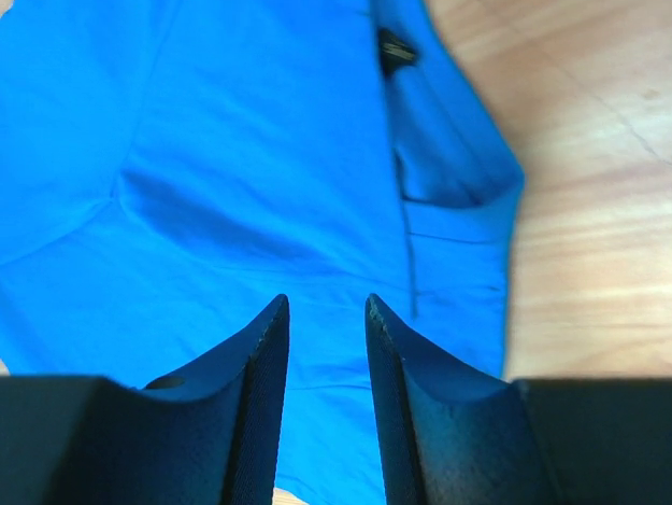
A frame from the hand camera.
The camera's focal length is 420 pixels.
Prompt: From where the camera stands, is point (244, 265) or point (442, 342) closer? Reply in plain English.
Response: Between point (244, 265) and point (442, 342), the lens is nearest to point (442, 342).

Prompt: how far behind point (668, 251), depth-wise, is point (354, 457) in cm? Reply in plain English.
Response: From the camera, point (354, 457) is more distant than point (668, 251) by 13.5 centimetres.

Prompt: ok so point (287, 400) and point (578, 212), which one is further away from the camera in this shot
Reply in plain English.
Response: Between point (287, 400) and point (578, 212), the one lying at greater depth is point (287, 400).

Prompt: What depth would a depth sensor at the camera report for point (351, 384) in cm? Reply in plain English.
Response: The distance between the camera and point (351, 384) comes out to 26.0 centimetres.

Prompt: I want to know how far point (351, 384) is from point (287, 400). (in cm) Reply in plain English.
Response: Straight-line distance, point (351, 384) to point (287, 400): 6.0 centimetres.

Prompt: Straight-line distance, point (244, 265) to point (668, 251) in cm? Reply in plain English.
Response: Point (244, 265) and point (668, 251) are 20.3 centimetres apart.

